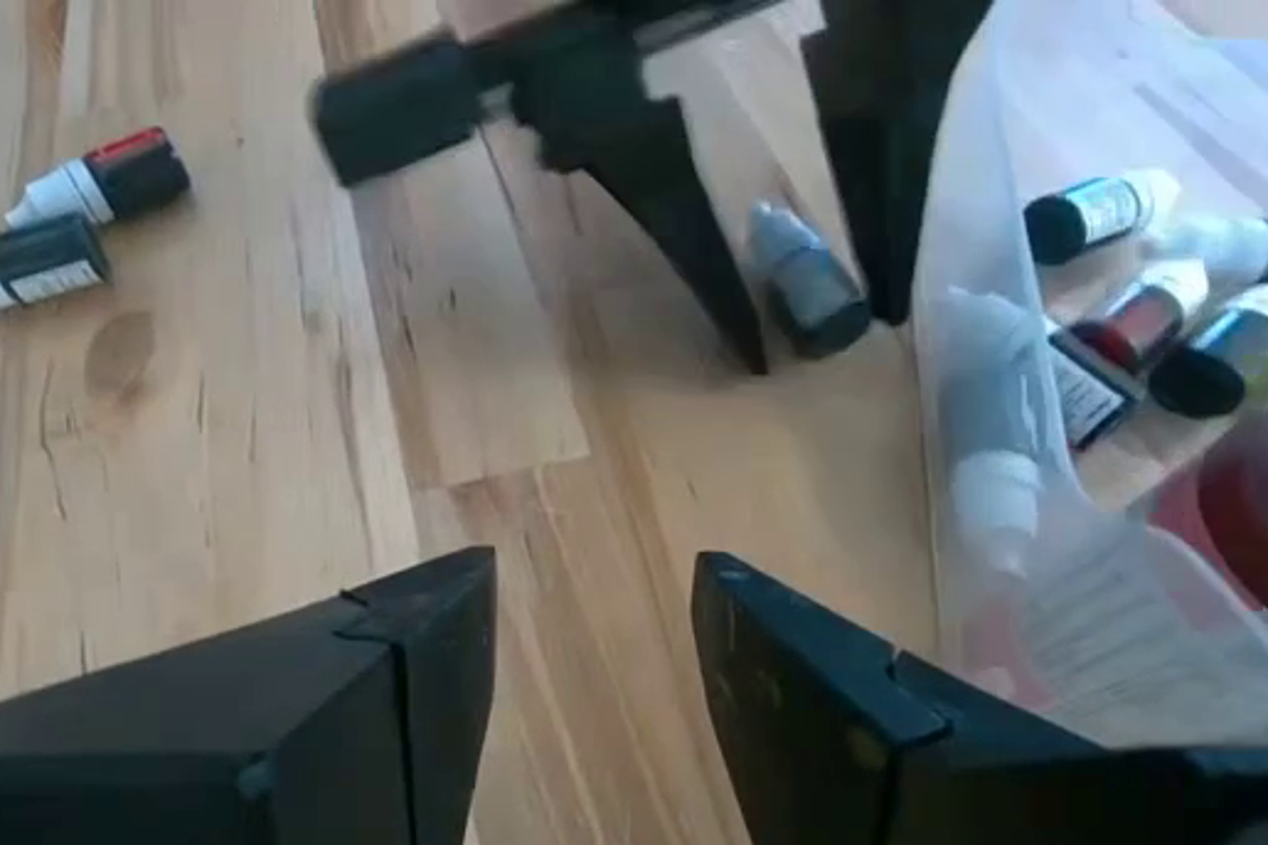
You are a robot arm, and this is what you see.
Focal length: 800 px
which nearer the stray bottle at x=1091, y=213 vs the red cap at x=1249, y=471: red cap
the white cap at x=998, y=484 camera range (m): 0.163
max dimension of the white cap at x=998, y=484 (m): 0.024
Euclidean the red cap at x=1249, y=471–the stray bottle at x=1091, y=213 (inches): 5.7
